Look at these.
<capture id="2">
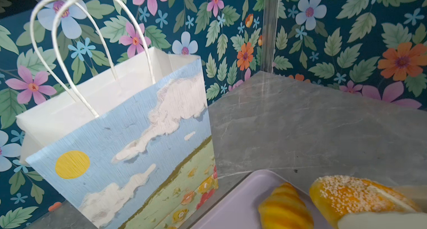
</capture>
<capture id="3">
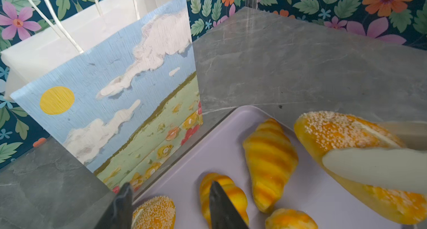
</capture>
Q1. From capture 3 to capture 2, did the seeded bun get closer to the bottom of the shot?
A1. yes

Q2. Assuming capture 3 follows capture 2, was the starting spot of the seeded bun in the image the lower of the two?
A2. yes

